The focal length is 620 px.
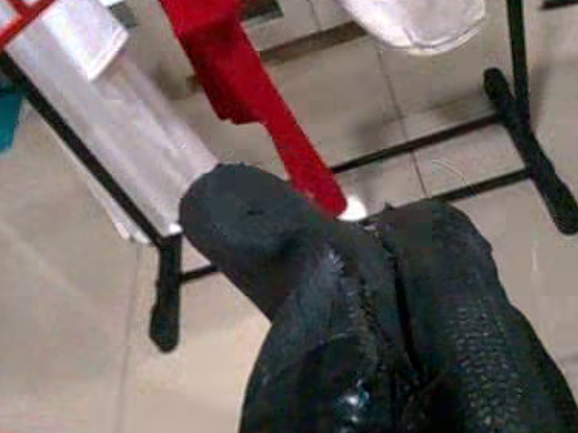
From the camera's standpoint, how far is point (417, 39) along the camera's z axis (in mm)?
722

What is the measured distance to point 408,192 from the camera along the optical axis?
1.033 meters

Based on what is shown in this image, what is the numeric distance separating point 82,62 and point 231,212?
0.616 meters

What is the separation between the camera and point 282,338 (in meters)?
0.069

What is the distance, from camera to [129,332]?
1.063 metres

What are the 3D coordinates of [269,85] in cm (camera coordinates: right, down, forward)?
(-2.2, -14.8, 68.9)

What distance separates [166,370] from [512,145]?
2.178ft

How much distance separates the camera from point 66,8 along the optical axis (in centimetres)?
62.6

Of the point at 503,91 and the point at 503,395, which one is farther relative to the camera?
the point at 503,91

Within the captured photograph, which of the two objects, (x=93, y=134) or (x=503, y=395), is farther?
(x=93, y=134)

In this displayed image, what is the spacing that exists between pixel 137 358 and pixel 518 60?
744 mm

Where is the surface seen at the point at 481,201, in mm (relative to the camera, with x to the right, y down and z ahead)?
(304, -23, 962)

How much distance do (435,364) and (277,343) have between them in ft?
0.056

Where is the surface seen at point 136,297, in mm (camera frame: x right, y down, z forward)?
(-263, 137, 1105)

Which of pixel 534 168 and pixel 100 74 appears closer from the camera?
pixel 100 74

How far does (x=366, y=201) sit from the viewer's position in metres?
1.058

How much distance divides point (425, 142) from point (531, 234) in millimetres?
263

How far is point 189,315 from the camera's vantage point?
3.411 feet

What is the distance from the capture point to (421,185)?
1033 mm

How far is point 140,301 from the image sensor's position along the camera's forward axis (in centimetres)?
109.3

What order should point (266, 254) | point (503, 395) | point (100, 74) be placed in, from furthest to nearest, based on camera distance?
1. point (100, 74)
2. point (266, 254)
3. point (503, 395)

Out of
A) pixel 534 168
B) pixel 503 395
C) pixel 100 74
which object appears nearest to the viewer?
pixel 503 395
